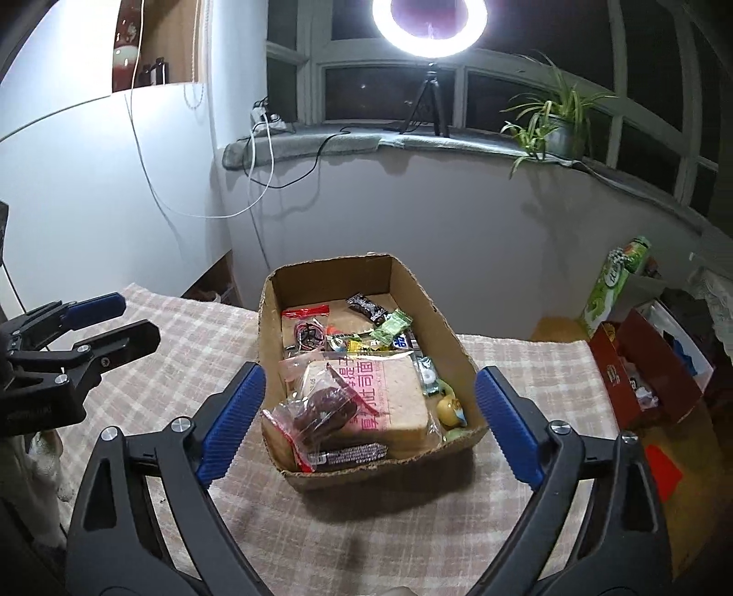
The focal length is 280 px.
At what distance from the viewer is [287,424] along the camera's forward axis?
17.1cm

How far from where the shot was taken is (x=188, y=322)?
13.68 inches

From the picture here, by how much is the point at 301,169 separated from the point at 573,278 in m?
0.783

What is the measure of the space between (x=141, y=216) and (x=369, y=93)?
1.165 metres

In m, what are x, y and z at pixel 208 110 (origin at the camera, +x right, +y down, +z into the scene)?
(-0.430, -0.482, 0.559)

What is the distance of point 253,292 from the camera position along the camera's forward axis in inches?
35.19

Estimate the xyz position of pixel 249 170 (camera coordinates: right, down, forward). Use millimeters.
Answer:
(-305, -307, 639)

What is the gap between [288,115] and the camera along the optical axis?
1.136m

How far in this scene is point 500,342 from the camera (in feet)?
1.073

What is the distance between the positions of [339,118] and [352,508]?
149.2 centimetres

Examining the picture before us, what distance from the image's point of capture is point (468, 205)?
607 millimetres

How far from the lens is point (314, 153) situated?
0.607m

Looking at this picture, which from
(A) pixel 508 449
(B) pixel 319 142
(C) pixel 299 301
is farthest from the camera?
(B) pixel 319 142

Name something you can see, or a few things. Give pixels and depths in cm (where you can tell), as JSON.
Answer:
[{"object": "green carton", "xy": [614, 284]}, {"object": "ring light", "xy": [430, 18]}, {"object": "potted plant", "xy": [558, 130], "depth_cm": 43.7}, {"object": "bagged bread slab", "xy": [390, 394], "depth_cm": 22.6}, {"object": "open cardboard box", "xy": [380, 477]}]

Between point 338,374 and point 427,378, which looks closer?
point 338,374

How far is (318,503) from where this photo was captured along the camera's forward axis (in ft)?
0.585

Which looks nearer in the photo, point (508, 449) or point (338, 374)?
point (508, 449)

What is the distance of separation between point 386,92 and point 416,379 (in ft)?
4.449
